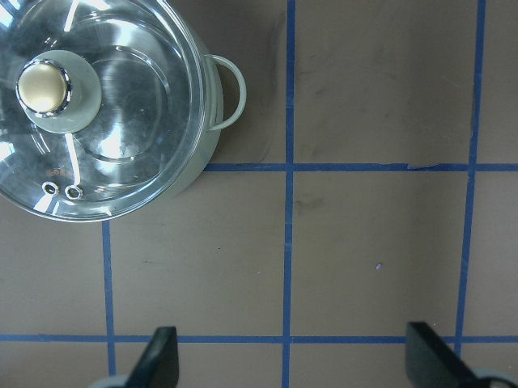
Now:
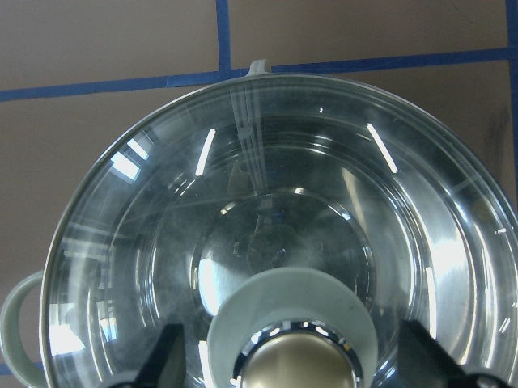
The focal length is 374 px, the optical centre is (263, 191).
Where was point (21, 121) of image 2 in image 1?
out of view
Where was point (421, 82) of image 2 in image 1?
out of view
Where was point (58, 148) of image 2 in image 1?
out of view
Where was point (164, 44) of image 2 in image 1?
out of view
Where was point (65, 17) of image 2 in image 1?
out of view
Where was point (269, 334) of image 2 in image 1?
[30, 64]
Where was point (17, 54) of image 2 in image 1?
out of view
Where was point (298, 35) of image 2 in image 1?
out of view
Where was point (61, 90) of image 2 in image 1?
out of view
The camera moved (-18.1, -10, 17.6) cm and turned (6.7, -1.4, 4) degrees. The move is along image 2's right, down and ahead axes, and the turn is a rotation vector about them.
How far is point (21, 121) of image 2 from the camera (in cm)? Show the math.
Match in image 1: out of view, so can't triangulate
Depth by eye ~ 31.9 cm
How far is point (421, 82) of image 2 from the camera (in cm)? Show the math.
Match in image 1: out of view, so can't triangulate
Depth by eye ~ 31.0 cm
